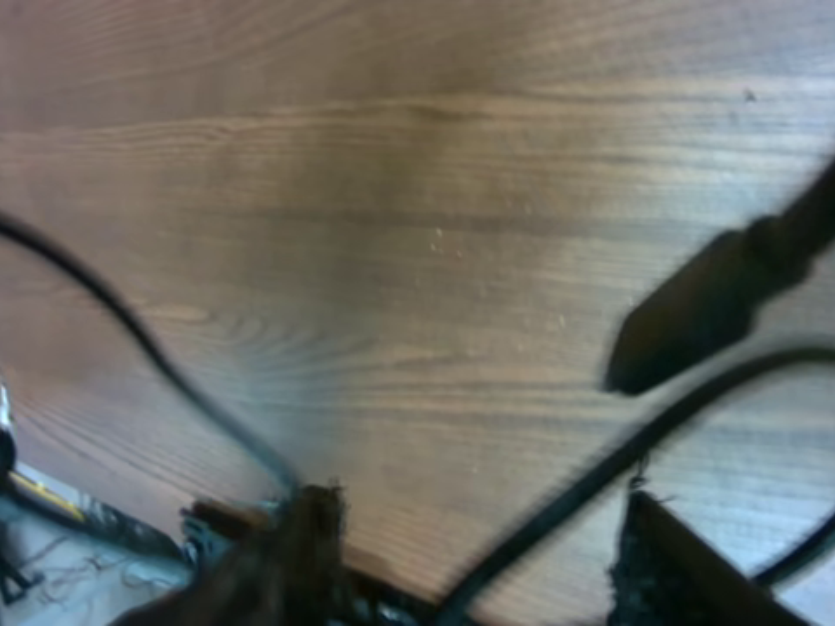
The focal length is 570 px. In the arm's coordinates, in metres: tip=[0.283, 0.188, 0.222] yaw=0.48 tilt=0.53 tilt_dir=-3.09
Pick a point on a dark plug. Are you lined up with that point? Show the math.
Dark plug: pixel (693, 319)
Going straight down, the gripper lands at: (695, 294)
Offset right in the image ≈ 0.000 m
Offset up in the image ≈ -0.013 m
Image right, in the arm's axes = (cos(yaw), sin(yaw)) = (cos(0.48), sin(0.48)) = (0.887, 0.462)
Image up, in the arm's axes = (-sin(yaw), cos(yaw)) = (-0.462, 0.887)
Move = offset right × image right + offset up × image up = 0.000 × (0.887, 0.462) + (-0.013) × (-0.462, 0.887) = (0.006, -0.012) m
Target = tip + move = (0.283, 0.188) + (0.006, -0.012) = (0.289, 0.176) m
Distance to move = √(0.006² + (-0.012)²) = 0.013 m
Lined up (within 0.02 m)? 0.013 < 0.02, so yes
